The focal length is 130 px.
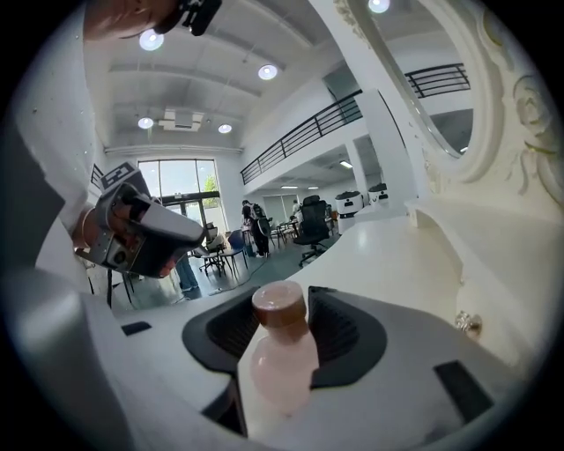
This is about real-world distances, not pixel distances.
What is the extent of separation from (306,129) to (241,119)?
143.09 inches

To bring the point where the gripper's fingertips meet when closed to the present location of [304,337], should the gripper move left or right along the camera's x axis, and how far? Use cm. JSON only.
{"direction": "right", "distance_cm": 2.3}

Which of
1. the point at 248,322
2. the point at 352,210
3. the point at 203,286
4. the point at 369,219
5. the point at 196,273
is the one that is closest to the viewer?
the point at 248,322

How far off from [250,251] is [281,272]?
1.648 meters

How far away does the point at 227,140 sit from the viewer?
19.103 ft

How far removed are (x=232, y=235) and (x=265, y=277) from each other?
1.246m

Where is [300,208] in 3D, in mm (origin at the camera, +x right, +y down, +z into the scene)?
(354, -276, 2560)

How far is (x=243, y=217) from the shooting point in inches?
129.93

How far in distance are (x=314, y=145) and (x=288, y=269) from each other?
3.491m

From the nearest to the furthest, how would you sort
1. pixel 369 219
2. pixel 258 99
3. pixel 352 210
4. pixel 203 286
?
1. pixel 369 219
2. pixel 203 286
3. pixel 352 210
4. pixel 258 99

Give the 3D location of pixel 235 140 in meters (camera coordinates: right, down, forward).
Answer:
(-2.461, -4.302, 6.123)

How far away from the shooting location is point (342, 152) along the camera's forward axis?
140.32 inches

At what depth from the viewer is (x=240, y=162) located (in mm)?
6527

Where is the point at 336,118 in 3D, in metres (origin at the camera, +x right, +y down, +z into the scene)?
(1.507, -2.939, 3.044)

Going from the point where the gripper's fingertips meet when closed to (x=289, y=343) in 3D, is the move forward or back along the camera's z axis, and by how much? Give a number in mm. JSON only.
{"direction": "back", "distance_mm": 28}

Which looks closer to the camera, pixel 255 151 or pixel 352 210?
pixel 352 210

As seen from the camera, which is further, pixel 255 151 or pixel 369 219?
pixel 255 151

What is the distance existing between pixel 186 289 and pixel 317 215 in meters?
2.722

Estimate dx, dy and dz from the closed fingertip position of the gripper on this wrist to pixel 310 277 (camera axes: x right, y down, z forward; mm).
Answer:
(72, 74, 187)

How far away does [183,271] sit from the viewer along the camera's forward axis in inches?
76.05

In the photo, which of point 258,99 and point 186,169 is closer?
point 258,99

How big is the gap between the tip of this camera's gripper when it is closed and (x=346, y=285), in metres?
0.181

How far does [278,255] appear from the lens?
3147 millimetres

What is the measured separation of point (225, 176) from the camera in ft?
19.709

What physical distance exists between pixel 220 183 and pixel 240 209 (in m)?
1.545

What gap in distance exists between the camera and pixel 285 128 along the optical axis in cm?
414.6

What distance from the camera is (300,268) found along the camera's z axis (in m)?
2.131
